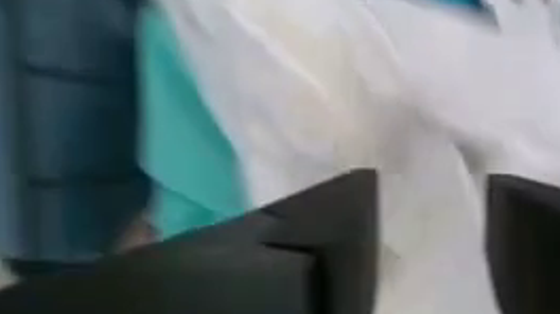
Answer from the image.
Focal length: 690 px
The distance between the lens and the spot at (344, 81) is one hundred sixty-five millimetres.
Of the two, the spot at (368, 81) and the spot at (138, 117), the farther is the spot at (138, 117).
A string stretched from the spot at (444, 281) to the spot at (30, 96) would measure one hundred fifty-nine millimetres.
